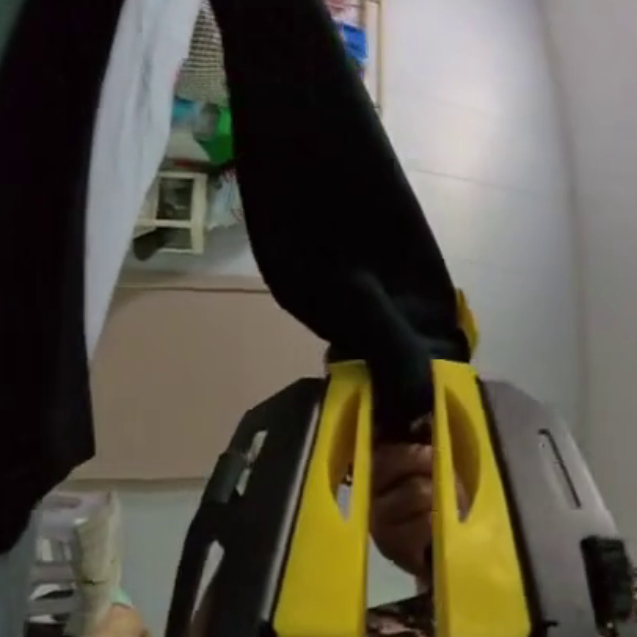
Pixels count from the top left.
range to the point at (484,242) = 3.54 m.
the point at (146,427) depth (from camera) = 2.85 m.
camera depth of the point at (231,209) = 2.69 m.
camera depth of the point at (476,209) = 3.55 m.
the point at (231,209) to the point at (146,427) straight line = 1.51 m.
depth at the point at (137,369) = 2.88 m.
